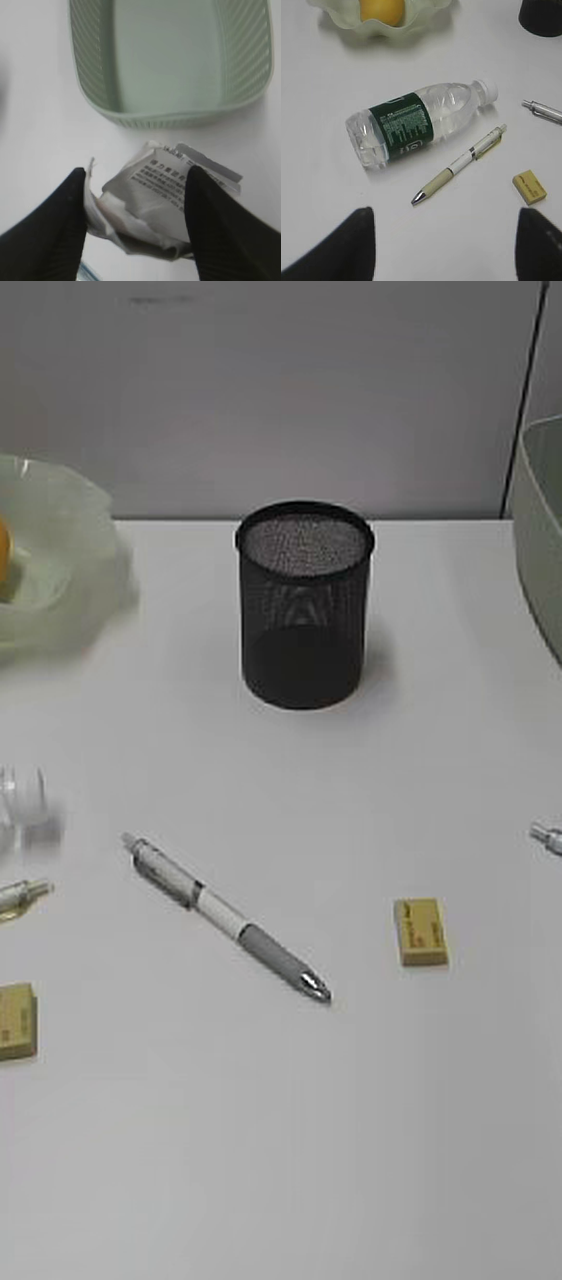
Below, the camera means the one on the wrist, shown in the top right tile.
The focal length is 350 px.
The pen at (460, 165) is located 27.0 cm from the end effector's fingertips.
